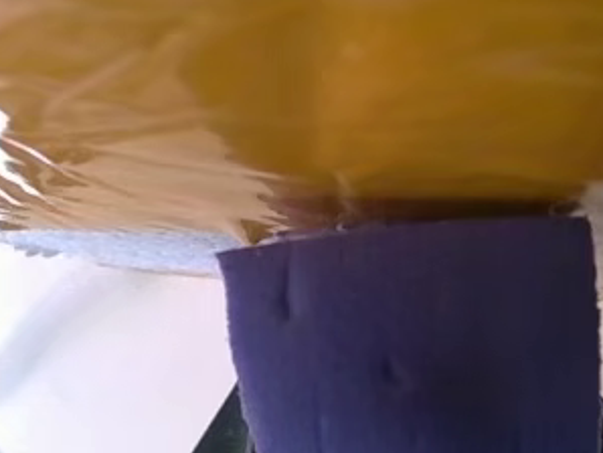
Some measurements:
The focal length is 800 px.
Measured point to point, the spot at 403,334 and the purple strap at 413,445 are 0.8 cm apart.
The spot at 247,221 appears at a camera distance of 6.9 cm.
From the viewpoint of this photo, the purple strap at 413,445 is 5.8 cm away.
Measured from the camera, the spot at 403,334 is 5.7 cm away.
